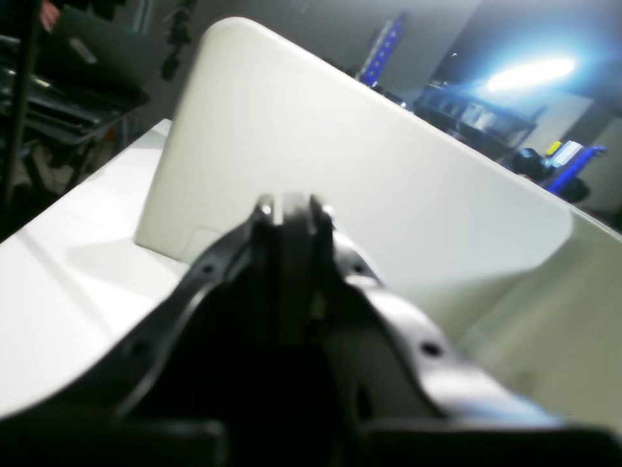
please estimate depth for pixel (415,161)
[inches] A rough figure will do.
23 in.
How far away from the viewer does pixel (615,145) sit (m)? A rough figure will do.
3.85 m.
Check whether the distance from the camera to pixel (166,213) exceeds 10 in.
Yes.
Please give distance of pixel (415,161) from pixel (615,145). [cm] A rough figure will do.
449 cm.
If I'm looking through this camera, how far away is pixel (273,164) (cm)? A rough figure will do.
57 cm.
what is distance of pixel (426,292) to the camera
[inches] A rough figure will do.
28 in.
